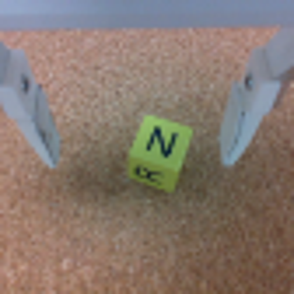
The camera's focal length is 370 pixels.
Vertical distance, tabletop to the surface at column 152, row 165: 0.029 meters
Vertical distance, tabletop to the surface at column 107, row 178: 0.000 meters
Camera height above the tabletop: 0.244 meters
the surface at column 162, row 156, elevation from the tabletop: 0.034 meters
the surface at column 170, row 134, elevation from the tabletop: 0.034 meters
